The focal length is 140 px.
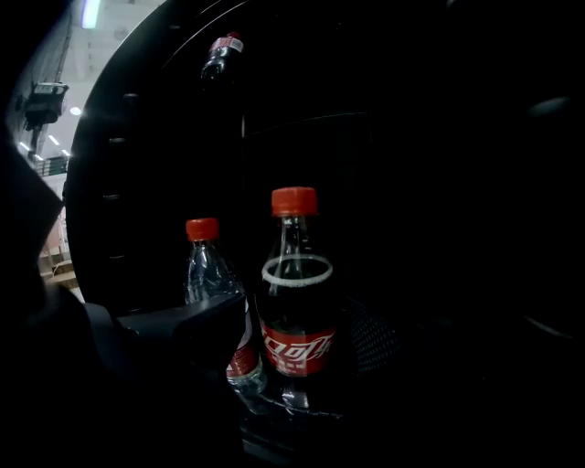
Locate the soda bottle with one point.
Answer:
(295, 297)

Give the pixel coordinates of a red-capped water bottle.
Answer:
(215, 293)

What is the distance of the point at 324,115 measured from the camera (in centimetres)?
23.3
